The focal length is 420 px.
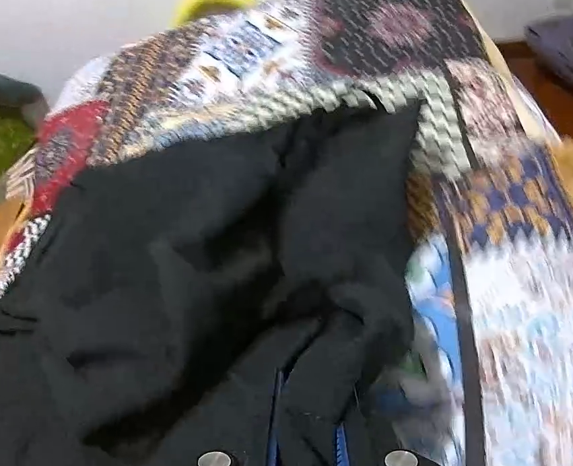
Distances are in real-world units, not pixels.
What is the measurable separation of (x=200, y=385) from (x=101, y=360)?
7.8 centimetres

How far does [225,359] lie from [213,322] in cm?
2.7

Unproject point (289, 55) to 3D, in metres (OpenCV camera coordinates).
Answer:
(0.003, -0.260, 0.567)

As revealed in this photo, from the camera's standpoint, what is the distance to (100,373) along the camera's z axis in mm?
230

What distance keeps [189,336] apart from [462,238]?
17.6 cm

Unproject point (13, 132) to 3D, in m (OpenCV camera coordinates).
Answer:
(-1.141, -0.453, 1.436)

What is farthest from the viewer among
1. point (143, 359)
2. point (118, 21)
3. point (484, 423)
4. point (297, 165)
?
point (118, 21)

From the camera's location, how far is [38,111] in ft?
4.98

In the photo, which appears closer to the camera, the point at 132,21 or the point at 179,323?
the point at 179,323

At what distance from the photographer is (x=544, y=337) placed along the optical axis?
0.566 feet

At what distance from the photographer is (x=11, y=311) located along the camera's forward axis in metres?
0.38

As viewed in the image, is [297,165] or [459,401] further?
[297,165]

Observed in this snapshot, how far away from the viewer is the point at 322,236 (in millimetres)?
291

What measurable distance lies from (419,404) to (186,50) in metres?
0.65

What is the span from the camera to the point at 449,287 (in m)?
0.22

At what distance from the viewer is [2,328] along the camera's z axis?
36.4 cm

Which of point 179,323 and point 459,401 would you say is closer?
point 459,401

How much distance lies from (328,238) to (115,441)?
7.70 inches

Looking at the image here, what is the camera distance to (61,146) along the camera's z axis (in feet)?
1.95

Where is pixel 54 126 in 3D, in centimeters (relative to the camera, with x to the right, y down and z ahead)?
(-40.1, -19.6, 62.7)

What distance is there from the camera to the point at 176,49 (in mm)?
663

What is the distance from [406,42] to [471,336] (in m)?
0.47

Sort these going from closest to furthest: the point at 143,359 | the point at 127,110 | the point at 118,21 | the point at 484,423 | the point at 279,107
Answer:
the point at 484,423, the point at 143,359, the point at 279,107, the point at 127,110, the point at 118,21
